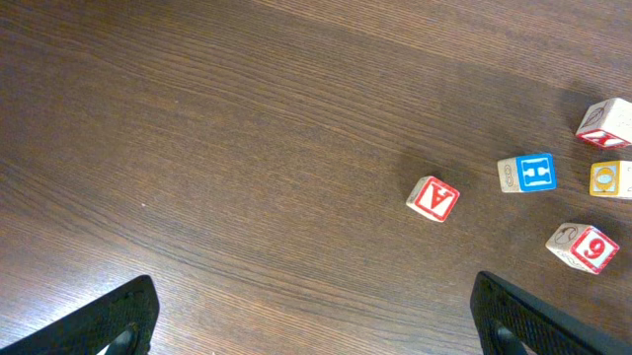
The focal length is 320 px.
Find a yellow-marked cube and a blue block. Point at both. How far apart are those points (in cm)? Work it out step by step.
Yellow-marked cube: pixel (610, 173), depth ≈ 27.2 cm
Blue block: pixel (536, 168), depth ≈ 26.7 cm
Gap across the image ≈ 6.7 cm
Depth gap = 27.2 - 26.7 = 0.5 cm
Total distance = √(gap across the image² + depth gap²) = √(6.7² + 0.5²) = 6.7 cm
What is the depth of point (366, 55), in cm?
31.4
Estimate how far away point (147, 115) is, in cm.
32.2
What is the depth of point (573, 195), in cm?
29.4
